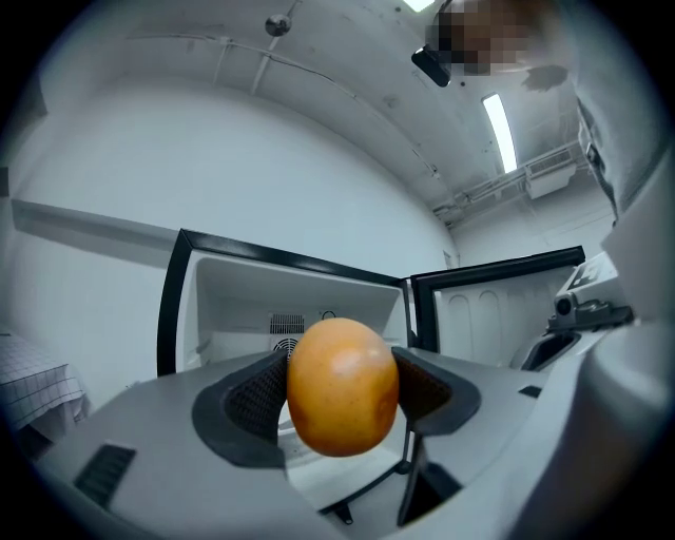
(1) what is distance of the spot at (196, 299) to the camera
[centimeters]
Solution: 14.7 cm
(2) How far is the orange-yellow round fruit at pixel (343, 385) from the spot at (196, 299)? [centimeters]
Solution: 18.6 cm
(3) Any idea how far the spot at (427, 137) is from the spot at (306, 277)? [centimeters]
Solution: 258.0 cm
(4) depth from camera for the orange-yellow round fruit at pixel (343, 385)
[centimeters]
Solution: 7.5 cm
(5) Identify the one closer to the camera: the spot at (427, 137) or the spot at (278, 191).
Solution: The spot at (278, 191)
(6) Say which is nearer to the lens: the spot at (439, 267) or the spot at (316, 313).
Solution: The spot at (316, 313)
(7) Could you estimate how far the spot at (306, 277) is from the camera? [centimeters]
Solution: 22.4 cm
